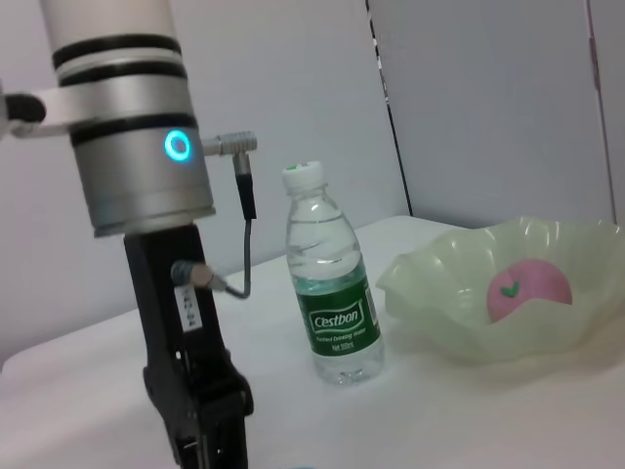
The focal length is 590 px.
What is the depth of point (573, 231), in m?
0.549
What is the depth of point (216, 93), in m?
0.820
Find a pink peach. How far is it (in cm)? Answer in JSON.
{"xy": [529, 289], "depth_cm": 46.8}
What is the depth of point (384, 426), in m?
0.414
